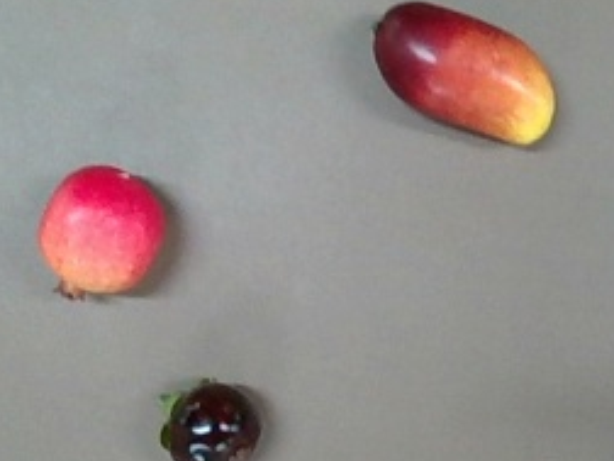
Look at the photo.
Query: If you cropped inward from the right edge of this photo, which would be cut off first, the pinkish-red round fruit at (103, 223) or the elongated red-yellow fruit at (471, 76)?
Result: the elongated red-yellow fruit
Query: After a horizontal mirror of the image, is the small dark red fruit at (210, 432) found to the right or left of the pinkish-red round fruit at (103, 223)?
Result: left
Query: Suppose the small dark red fruit at (210, 432) is centered in the frame; which way should the camera turn to center the elongated red-yellow fruit at (471, 76) instead, right or left?
Result: right
